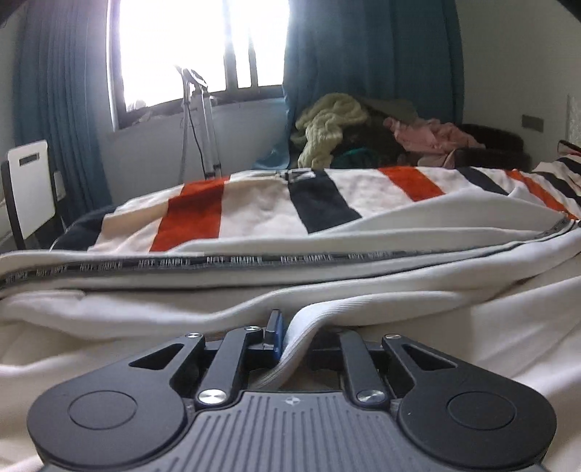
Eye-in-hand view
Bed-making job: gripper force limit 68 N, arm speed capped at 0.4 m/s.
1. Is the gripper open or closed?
nearly closed, on white fabric
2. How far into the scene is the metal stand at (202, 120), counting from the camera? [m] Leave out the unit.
1.30
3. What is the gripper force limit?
68 N
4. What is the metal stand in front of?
the window
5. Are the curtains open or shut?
open
